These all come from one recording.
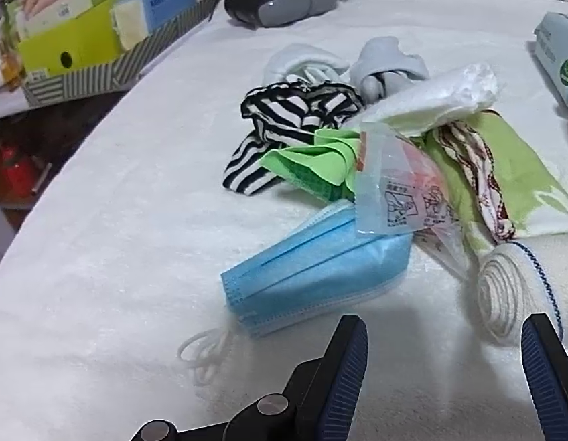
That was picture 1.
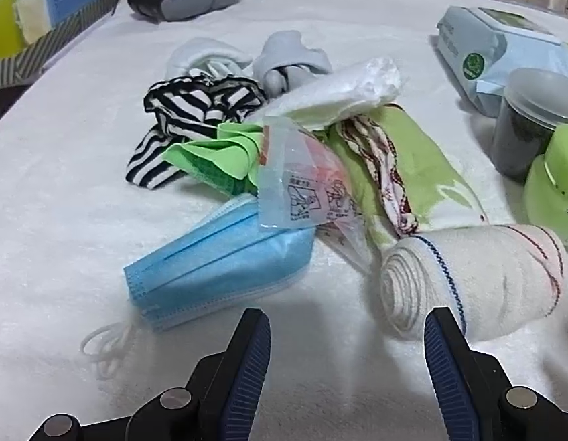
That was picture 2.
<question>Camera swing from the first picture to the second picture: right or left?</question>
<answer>Right</answer>
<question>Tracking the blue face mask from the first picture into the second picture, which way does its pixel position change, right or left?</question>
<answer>Left</answer>
